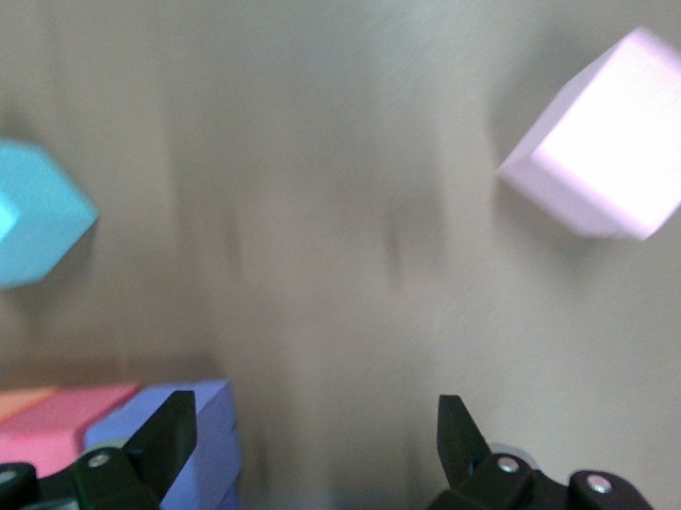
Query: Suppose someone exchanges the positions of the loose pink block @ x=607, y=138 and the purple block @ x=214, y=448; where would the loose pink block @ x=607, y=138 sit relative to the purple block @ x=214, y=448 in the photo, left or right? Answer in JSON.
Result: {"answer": "left"}
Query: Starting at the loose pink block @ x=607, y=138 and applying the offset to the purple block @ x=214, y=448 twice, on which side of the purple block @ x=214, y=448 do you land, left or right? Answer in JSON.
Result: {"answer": "left"}
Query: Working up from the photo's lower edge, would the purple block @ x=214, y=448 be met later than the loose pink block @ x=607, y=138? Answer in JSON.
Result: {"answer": "no"}
